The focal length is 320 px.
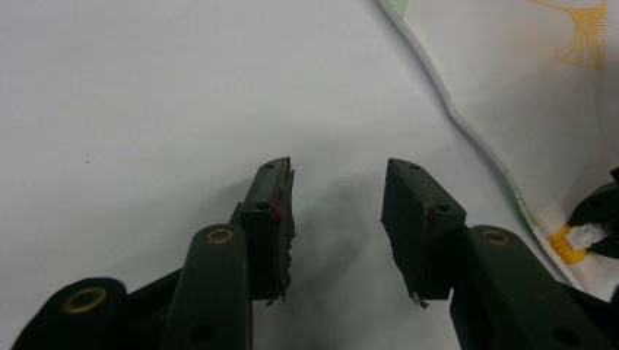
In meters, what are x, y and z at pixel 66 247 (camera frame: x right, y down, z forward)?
(-0.088, 0.026, 0.114)

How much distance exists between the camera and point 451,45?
0.159 m

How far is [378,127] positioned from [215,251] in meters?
0.100

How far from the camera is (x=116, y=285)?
0.060m

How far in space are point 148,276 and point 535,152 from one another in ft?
0.550

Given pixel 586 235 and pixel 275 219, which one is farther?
pixel 586 235

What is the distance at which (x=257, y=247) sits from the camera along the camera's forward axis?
7.6 centimetres

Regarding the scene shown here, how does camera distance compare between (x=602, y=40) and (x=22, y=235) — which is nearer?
(x=22, y=235)

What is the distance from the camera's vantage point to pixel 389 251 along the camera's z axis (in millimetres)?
123

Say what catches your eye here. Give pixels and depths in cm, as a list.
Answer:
- bare white sheet (146, 94): 14.0 cm

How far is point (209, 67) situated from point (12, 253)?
0.104m

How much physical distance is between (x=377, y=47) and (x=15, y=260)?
17.5cm

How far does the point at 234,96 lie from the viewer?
14.3 centimetres

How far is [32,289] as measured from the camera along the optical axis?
0.355 ft

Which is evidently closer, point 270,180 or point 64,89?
point 270,180

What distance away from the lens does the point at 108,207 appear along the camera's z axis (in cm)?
12.0

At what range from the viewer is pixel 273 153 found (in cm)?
13.4

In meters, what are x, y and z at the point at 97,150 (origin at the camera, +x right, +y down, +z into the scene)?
(-0.087, -0.010, 0.129)
